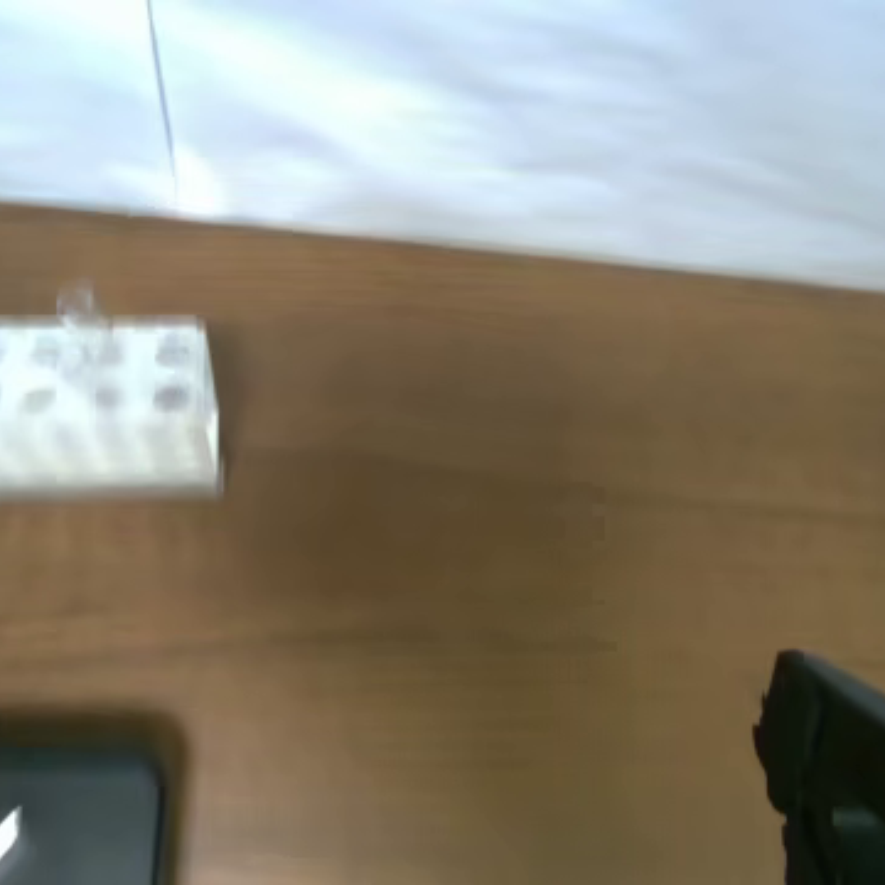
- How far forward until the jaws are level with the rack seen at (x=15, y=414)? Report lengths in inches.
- Moving straight along its axis, the tool tip reaches the level of the rack seen at (x=15, y=414) after 10.3 inches.
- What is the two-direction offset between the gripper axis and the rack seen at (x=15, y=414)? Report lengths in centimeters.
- To line the gripper up with the rack seen at (x=15, y=414) in its own frame, it should move 16.9 centimeters to the left and 8.9 centimeters down.
